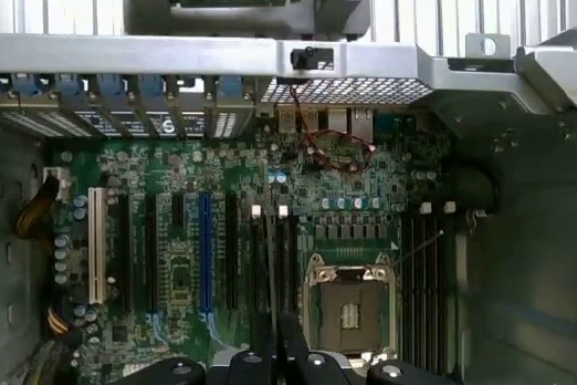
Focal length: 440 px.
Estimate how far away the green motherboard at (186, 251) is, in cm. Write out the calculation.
True size ≈ 27.7 cm
Edges: (54, 266), (400, 227)
Size in the image = √((400 - 54)² + (266 - 227)²) = 348 px
Depth = focal length × true size / size in the image = 440 × 27.7 / 348 = 35.0 cm
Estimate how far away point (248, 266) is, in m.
0.350
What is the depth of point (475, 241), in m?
0.344
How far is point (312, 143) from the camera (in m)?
0.351
